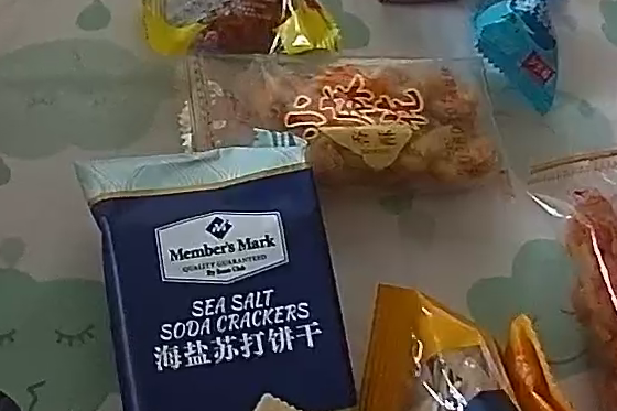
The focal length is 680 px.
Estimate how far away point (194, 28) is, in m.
0.194
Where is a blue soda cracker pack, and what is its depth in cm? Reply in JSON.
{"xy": [234, 368], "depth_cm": 15.3}
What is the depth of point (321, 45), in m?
0.196
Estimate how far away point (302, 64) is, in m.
0.197
